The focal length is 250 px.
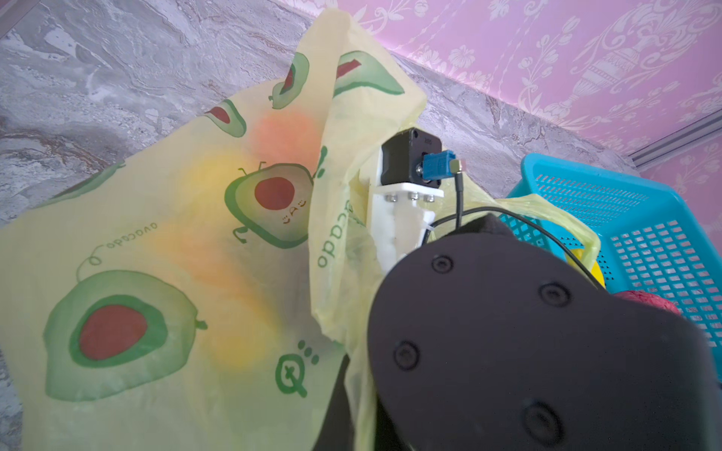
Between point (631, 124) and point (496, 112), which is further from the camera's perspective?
point (631, 124)

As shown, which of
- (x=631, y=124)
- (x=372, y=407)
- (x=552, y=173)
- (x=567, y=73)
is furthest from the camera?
(x=631, y=124)

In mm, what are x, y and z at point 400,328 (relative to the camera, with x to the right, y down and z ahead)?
(11, 27, 67)

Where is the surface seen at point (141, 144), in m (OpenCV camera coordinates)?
(-0.209, -0.069, 0.243)

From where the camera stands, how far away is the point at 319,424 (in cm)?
18.4

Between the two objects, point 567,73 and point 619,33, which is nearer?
point 619,33

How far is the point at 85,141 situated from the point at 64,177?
37 mm

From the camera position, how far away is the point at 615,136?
2.077 feet

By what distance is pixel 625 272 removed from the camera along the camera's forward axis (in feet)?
1.42

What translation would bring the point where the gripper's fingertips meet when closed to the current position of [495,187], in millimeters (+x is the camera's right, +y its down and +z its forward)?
(224, -102, 316)

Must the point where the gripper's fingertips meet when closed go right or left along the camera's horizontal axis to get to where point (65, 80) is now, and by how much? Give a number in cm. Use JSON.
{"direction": "left", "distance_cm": 27.8}

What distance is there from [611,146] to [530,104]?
308 mm

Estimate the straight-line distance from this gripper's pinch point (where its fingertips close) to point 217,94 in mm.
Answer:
320

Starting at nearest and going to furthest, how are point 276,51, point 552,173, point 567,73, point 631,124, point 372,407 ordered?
point 372,407
point 552,173
point 276,51
point 567,73
point 631,124

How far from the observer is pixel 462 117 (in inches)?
17.86

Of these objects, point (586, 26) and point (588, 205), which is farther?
point (586, 26)

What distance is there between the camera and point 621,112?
0.57 metres

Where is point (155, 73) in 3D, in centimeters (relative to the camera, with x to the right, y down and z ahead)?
(-22.2, -15.2, 27.7)

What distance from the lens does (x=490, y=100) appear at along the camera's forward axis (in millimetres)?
514

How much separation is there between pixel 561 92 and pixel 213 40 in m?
0.66

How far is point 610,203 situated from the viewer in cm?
36.6

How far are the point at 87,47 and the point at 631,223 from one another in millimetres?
757

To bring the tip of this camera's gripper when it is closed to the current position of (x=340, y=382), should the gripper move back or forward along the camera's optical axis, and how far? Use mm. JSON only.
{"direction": "back", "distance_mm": 17}

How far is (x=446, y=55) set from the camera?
488 mm

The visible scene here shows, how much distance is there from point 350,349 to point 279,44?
1.320 feet

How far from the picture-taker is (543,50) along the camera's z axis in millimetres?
470

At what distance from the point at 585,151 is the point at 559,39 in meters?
0.26
